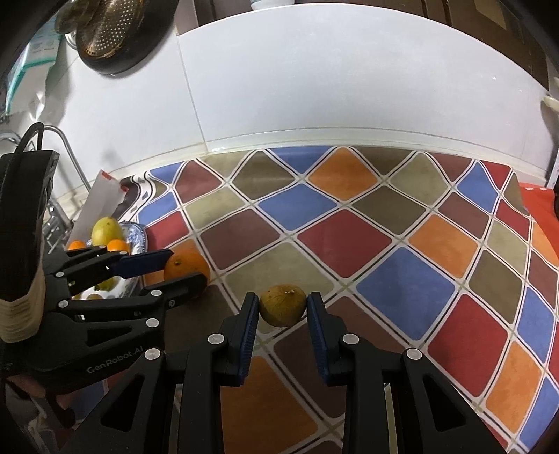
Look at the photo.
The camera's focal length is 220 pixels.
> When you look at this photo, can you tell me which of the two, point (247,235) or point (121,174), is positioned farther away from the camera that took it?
Point (121,174).
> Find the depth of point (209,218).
25.2 centimetres.
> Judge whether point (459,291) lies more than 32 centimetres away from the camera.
No.
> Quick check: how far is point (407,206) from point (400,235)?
5.4 centimetres.
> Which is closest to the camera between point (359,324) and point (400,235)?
Point (359,324).
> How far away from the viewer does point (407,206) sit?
22.0 centimetres.
